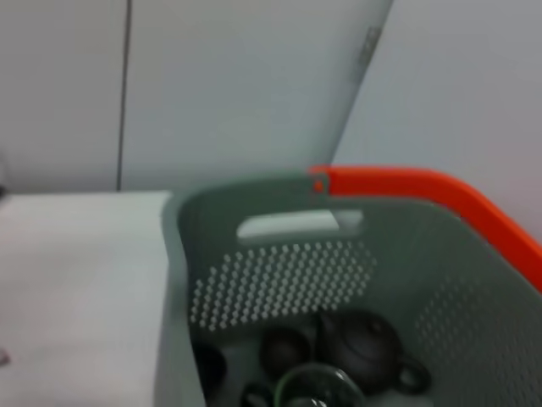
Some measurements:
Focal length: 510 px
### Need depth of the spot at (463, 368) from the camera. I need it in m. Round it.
~0.42m

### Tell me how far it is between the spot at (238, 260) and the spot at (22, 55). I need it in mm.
~283mm

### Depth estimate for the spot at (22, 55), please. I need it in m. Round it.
~0.47m

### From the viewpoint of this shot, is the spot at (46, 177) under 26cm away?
no

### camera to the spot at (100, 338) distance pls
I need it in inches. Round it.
~17in

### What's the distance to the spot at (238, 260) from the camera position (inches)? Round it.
~16in

